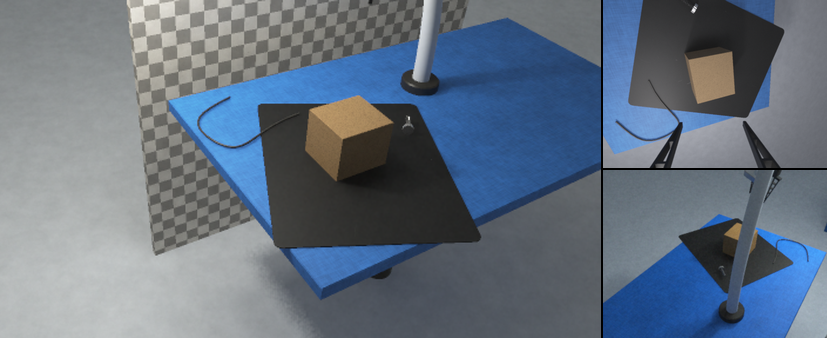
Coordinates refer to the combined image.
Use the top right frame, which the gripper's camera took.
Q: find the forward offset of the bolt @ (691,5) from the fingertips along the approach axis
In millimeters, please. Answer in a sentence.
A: Projected onto the approach axis, the distance from the fingertips to the bolt @ (691,5) comes to 264 mm.
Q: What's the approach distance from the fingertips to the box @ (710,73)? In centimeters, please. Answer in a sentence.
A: The axial distance from the jaws to the box @ (710,73) is 20.3 cm.
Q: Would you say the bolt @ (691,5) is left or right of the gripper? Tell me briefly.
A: The bolt @ (691,5) lies to the gripper's left.
